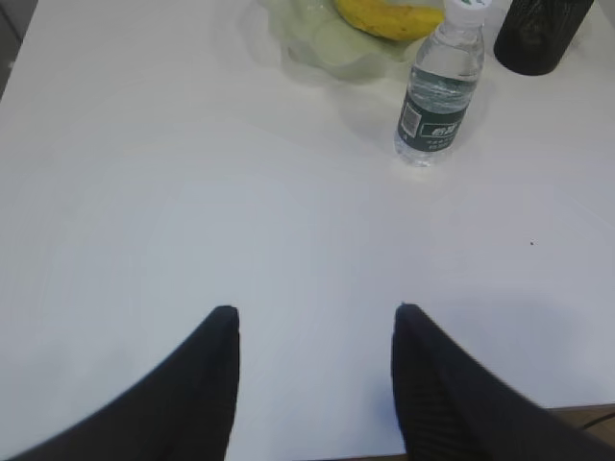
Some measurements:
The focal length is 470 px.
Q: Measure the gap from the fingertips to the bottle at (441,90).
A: 13.5 inches
